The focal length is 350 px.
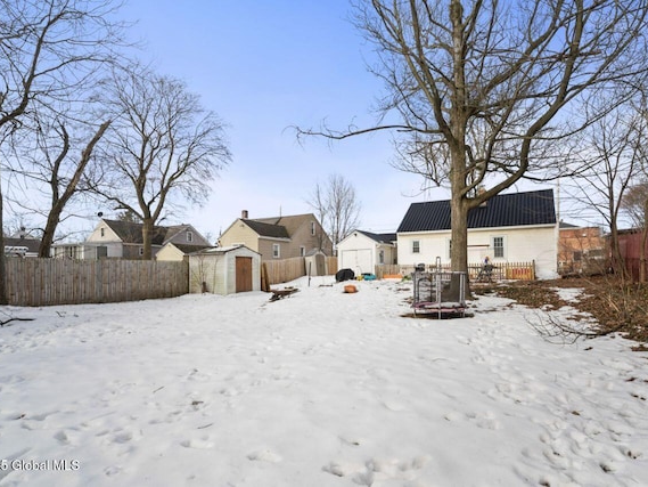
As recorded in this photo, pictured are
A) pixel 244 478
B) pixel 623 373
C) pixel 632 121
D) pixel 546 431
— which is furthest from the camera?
pixel 632 121

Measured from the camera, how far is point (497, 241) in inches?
879

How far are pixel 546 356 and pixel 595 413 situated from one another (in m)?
1.89

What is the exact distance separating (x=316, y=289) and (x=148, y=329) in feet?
34.0

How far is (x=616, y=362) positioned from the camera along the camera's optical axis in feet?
14.7

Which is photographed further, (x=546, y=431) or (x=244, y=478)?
(x=546, y=431)

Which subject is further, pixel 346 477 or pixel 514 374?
pixel 514 374

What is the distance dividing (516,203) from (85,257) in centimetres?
3947

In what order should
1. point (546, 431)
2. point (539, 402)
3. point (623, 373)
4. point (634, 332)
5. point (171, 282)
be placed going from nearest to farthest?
point (546, 431), point (539, 402), point (623, 373), point (634, 332), point (171, 282)

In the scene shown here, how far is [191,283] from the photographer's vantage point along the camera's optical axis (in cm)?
1711

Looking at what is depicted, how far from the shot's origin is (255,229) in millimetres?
33336

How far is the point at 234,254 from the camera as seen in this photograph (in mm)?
17188

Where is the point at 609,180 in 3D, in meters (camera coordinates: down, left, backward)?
(-2.01, -9.18, -11.15)

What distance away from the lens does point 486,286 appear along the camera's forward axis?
14.6 metres

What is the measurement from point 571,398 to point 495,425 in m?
1.23

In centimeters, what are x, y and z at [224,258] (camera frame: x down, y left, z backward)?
(70, 470, -1677)

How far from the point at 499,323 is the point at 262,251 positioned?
2764 centimetres

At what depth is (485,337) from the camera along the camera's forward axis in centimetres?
617

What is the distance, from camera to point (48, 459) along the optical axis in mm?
2455

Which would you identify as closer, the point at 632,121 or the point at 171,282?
the point at 632,121

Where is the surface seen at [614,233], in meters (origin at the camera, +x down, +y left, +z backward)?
(-0.34, -9.65, -11.54)

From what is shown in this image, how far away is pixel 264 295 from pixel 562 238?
20275 millimetres

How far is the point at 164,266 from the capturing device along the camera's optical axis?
52.2 feet
